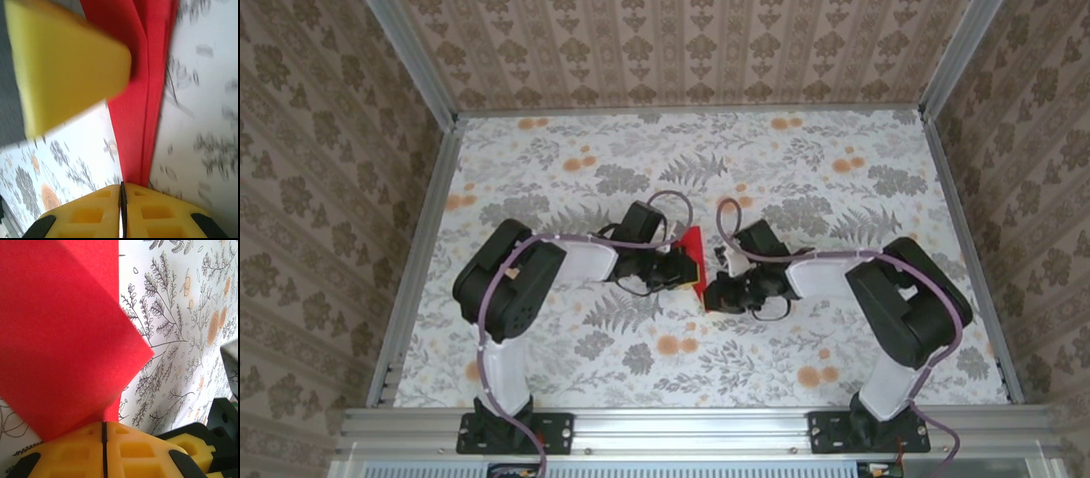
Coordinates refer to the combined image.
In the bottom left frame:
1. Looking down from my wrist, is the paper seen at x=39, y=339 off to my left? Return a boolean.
True
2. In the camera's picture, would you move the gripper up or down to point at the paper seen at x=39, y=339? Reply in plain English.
Looks like up.
